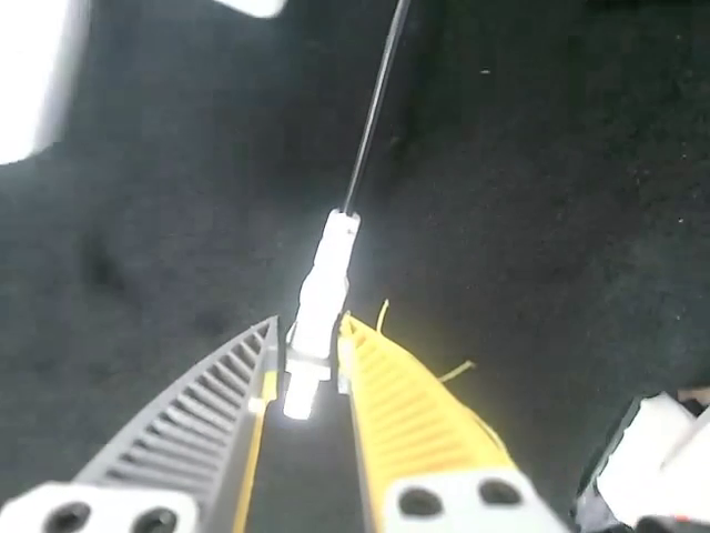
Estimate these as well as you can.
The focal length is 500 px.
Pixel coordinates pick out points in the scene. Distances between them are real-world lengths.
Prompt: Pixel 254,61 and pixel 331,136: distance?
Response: ~2.7 cm.

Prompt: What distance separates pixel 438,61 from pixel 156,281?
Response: ~10.0 cm.

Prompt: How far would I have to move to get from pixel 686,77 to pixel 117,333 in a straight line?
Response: ~18.1 cm.

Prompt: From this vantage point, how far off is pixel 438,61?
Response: ~13.1 cm.

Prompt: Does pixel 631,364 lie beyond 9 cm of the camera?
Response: Yes.

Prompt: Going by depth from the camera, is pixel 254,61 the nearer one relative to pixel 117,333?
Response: Yes.

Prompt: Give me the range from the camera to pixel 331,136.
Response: ~13.6 cm.

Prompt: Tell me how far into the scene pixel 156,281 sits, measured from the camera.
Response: ~14.9 cm.

